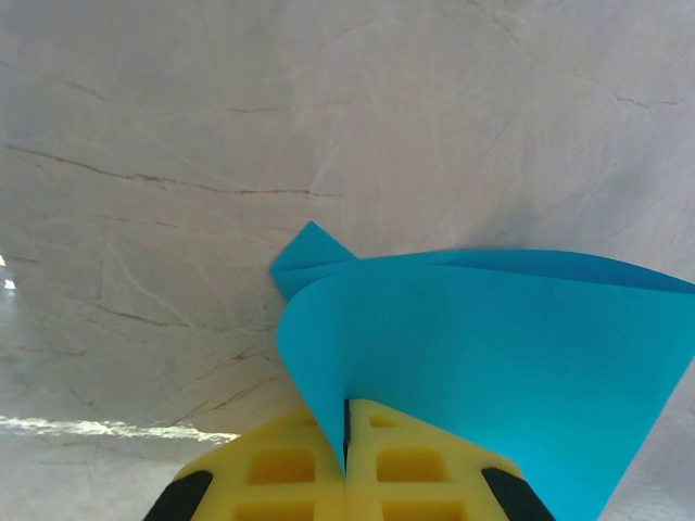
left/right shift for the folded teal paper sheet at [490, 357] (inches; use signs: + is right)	1.2
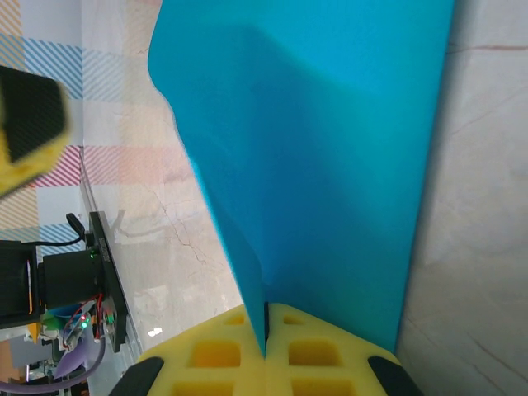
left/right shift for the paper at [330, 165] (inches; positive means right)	0.6
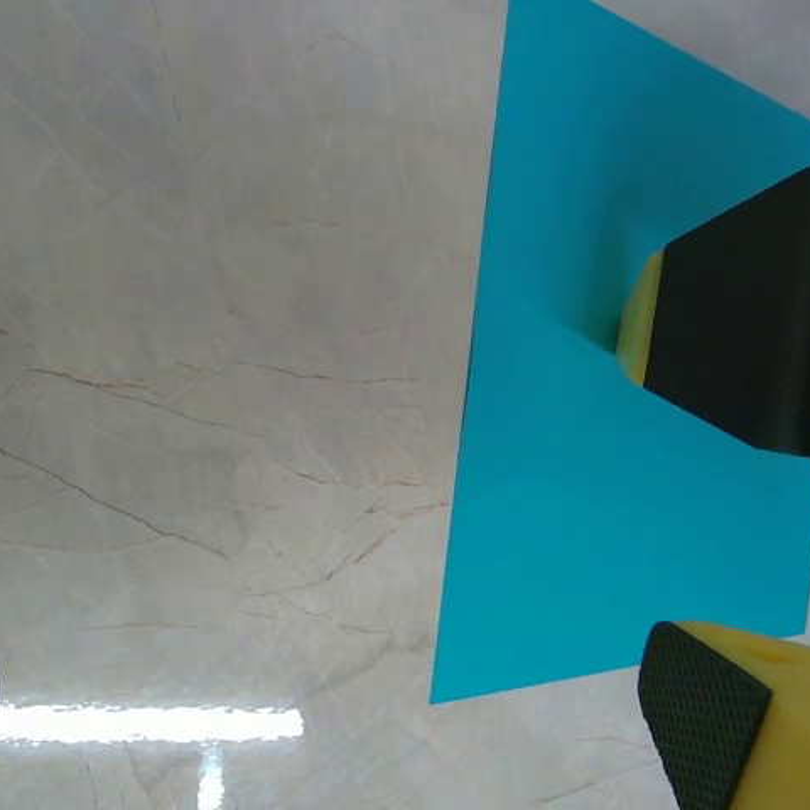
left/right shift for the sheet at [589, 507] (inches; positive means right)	3.3
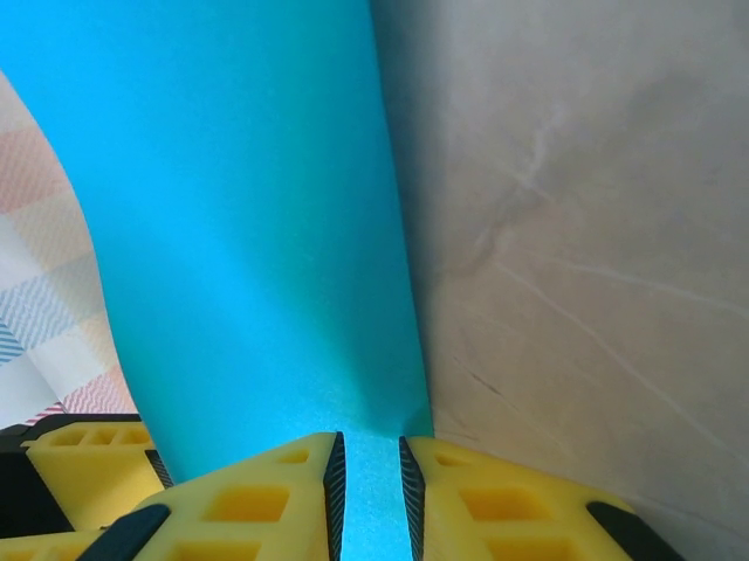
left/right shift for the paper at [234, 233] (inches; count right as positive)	-1.0
